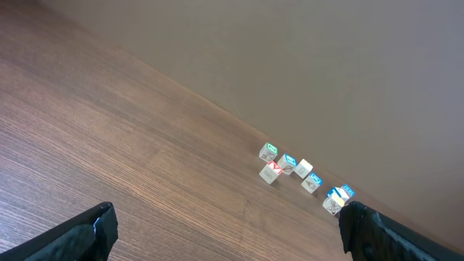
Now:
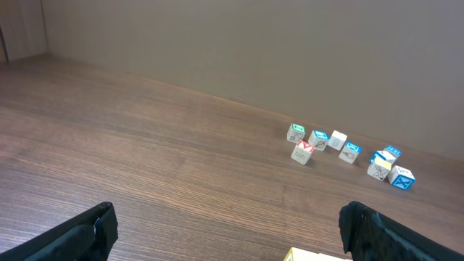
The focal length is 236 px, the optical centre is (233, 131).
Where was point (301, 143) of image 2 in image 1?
[271, 163]
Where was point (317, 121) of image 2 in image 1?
[290, 146]
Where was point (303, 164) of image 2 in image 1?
[269, 183]
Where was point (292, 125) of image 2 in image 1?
[267, 144]
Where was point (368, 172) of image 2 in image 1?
[323, 205]
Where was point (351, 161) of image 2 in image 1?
[311, 191]
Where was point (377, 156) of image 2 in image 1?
[334, 192]
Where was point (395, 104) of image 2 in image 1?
[360, 149]
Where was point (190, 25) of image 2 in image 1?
[196, 21]
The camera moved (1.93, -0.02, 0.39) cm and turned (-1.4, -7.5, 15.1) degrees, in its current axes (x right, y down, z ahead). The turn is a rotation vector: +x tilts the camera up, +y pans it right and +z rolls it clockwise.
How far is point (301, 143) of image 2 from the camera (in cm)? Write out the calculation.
Same point in image 1: (271, 163)
Lens distortion: small
Without the rotation = (271, 163) rotated by (1.4, 7.5, -15.1) degrees = (310, 143)
Parallax in x = 310 - 301 = 9 px, too small to triangulate
Depth ≈ 45.2 cm
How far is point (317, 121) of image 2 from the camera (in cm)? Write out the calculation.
Same point in image 1: (290, 146)
Lens distortion: small
Without the rotation = (290, 146) rotated by (1.4, 7.5, -15.1) degrees = (325, 121)
Parallax in x = 325 - 317 = 8 px, too small to triangulate
Depth ≈ 62.9 cm
